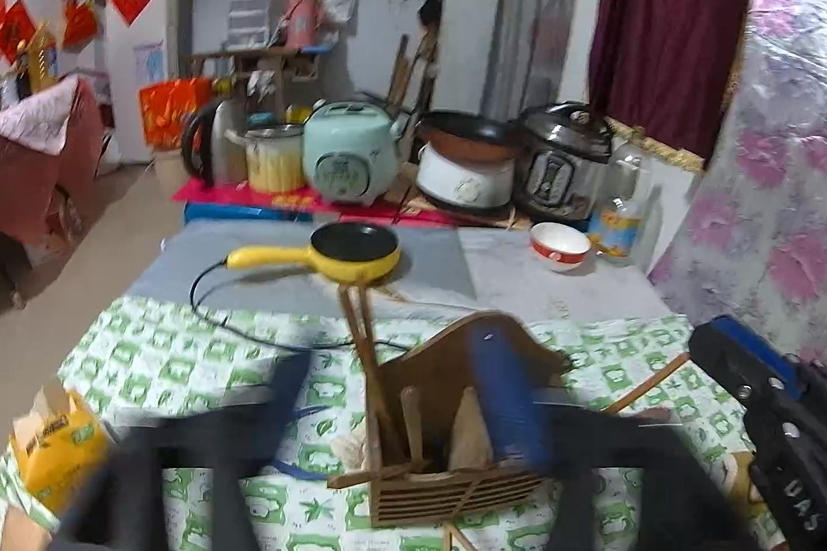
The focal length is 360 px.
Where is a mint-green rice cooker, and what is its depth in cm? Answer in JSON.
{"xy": [347, 151], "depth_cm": 70.8}
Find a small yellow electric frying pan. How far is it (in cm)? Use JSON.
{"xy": [356, 253], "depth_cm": 57.1}
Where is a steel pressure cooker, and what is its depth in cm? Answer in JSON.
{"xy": [564, 162], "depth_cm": 73.9}
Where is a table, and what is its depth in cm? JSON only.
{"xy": [180, 364], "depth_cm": 35.9}
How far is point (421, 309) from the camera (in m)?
0.530
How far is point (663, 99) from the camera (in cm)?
62.8
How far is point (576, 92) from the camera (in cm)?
100.0
